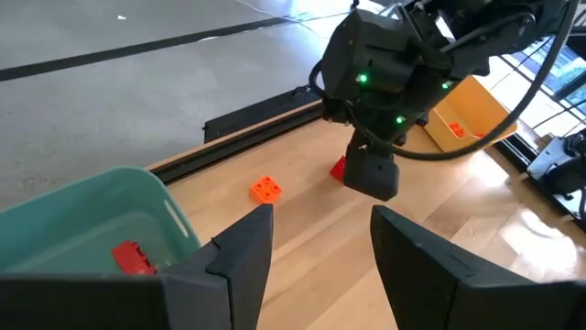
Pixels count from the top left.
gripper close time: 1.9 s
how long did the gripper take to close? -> The gripper took 1.9 s to close.
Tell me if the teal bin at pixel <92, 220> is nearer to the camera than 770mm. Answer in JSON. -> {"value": true}
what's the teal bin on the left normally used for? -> It's normally used for holding or storing loose items.
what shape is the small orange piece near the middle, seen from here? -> roughly square, blocky
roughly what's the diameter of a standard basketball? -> about 24 cm
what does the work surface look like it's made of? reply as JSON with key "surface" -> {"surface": "light brown wood"}
